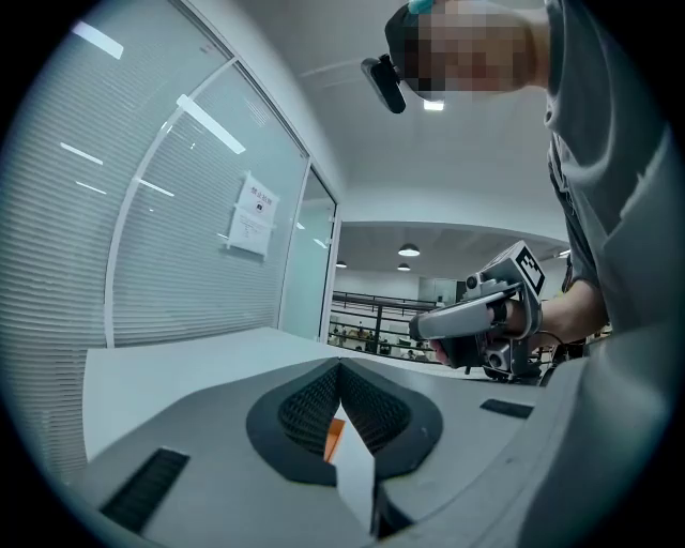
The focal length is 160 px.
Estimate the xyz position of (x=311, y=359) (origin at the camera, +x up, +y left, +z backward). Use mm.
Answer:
(-390, 136, -678)

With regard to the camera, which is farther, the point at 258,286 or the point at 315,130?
the point at 315,130

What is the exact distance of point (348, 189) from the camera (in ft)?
8.040

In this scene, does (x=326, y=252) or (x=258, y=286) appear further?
(x=326, y=252)

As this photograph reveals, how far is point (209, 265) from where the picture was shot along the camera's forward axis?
69.3cm

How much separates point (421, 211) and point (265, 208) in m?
2.002

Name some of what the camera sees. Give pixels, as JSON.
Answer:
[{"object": "orange box", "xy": [334, 437]}]

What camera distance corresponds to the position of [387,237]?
201.65 inches

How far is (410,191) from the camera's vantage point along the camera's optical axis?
84.82 inches

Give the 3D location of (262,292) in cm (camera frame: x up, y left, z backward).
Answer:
(-13.7, 56.2, -107.7)

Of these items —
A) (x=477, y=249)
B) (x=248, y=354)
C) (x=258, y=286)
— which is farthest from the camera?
(x=477, y=249)

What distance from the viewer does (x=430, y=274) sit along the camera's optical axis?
5.144 m

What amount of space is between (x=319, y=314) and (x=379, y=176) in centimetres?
229.8

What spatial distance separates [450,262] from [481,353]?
6025 mm

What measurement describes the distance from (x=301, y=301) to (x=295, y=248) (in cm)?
56.1

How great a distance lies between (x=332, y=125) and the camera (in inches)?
69.90

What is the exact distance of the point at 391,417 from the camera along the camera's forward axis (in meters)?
0.056

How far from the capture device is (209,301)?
2.293ft
